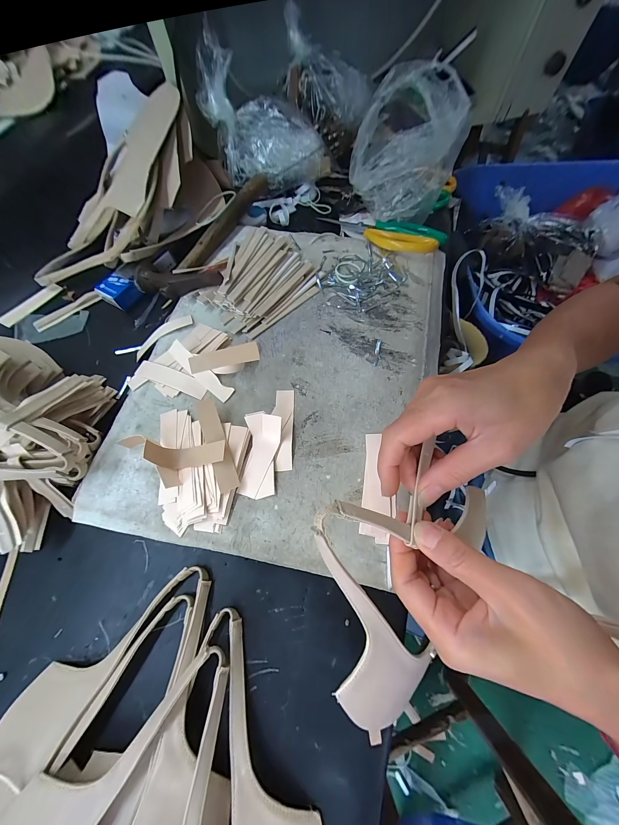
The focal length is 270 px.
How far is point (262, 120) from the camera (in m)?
0.331
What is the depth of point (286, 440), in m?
0.265
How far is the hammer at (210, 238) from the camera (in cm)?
36.7
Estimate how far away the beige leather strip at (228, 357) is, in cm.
27.4
